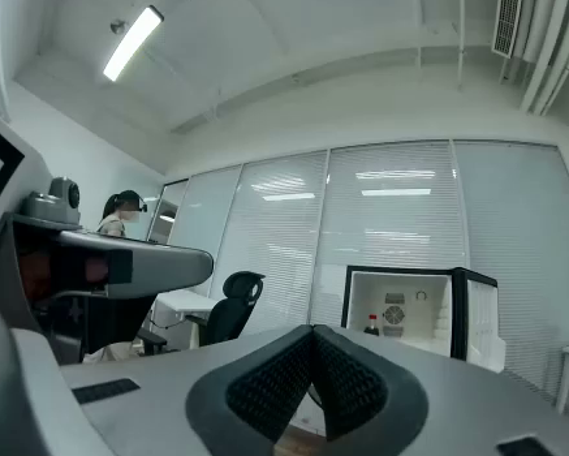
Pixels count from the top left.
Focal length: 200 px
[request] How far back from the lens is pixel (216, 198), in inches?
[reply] 95.5 in
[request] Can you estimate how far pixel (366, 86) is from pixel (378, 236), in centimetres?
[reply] 175.4 cm
